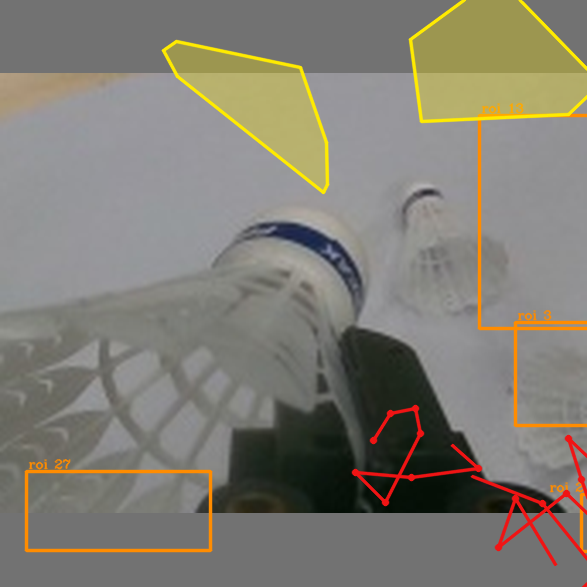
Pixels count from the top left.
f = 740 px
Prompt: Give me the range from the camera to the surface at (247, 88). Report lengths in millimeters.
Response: 483 millimeters.

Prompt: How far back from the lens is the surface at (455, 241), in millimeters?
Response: 433 millimeters.

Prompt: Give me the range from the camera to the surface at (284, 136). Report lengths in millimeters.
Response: 473 millimeters.

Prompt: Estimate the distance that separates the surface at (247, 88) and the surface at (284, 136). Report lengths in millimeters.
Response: 42 millimeters.

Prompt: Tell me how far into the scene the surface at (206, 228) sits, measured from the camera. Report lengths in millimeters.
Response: 425 millimeters.

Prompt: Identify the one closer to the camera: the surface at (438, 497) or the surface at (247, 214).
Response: The surface at (438, 497).

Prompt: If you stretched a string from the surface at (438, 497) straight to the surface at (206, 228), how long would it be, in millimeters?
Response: 358 millimeters.

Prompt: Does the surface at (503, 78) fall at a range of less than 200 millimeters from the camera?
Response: No.

